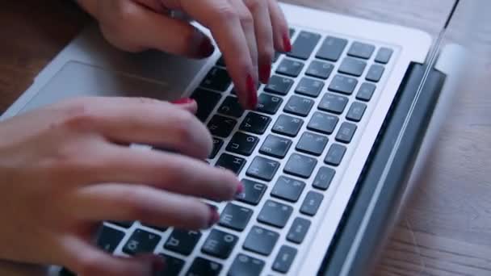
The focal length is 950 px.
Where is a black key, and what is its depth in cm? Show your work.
Pixel: (140, 243)
Edge pixels: (123, 248), (159, 236)
Apparent size = √((159 − 123)² + (248 − 236)²) = 38 px
Physical size ≈ 1.6 cm
Depth = focal length × physical size / apparent size = 950 × 1.6 / 38 = 40.0 cm
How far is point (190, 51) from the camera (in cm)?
46.7
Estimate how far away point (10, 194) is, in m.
0.385
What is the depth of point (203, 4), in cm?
45.9
